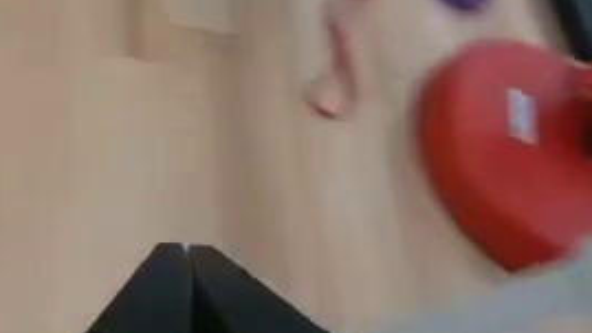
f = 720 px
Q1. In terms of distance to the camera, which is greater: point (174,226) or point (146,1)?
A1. The more distant is point (146,1).

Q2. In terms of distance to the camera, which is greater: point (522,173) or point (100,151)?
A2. The more distant is point (522,173).

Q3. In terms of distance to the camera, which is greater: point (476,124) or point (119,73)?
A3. The more distant is point (476,124).

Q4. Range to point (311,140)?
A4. Its depth is about 0.381 m.

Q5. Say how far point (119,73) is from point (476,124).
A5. 0.191 m or so.

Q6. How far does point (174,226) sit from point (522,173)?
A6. Approximately 0.191 m.

